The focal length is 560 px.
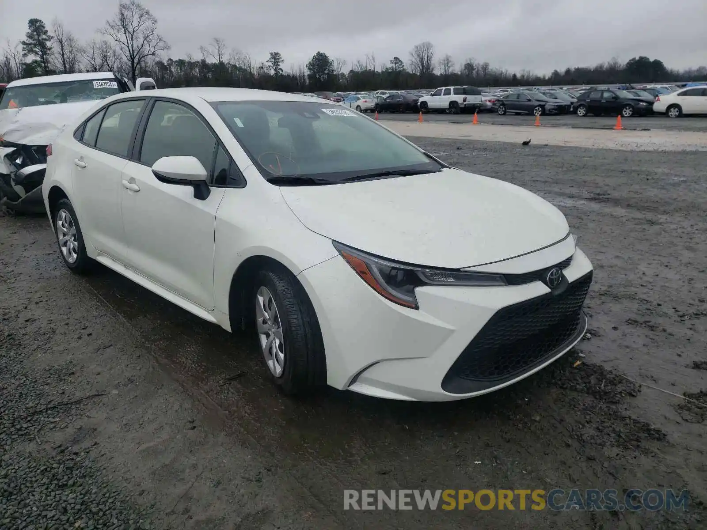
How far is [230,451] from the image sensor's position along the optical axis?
2.69 m

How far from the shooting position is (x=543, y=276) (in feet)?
8.87

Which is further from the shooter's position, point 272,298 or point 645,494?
point 272,298

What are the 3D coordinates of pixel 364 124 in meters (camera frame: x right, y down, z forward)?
(0.09, -1.06, 4.27)

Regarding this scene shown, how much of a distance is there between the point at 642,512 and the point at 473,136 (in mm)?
17971

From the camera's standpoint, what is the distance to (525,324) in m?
2.66

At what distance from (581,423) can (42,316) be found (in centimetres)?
386

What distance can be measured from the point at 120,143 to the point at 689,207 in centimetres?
698

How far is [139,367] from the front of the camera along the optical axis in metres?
3.51

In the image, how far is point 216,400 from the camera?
313 cm

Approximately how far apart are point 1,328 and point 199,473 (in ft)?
8.23

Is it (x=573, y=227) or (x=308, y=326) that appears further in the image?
(x=573, y=227)

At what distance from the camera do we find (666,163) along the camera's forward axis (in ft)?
37.5

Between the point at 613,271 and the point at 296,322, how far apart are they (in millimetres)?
3495

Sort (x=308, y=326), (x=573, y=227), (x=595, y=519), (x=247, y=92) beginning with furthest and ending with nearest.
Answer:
1. (x=573, y=227)
2. (x=247, y=92)
3. (x=308, y=326)
4. (x=595, y=519)

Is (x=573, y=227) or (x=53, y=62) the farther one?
(x=53, y=62)

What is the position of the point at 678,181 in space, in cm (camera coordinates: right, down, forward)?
(541, -139, 938)

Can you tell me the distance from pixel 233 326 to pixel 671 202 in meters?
6.95

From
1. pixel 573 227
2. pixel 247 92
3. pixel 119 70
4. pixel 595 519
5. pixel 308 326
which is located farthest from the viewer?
pixel 119 70

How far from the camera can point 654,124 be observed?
2266 cm

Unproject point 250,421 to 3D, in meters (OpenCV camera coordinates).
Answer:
(-0.53, 0.81, 2.91)

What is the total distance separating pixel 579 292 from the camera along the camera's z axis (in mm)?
2994

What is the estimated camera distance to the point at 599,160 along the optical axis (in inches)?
481
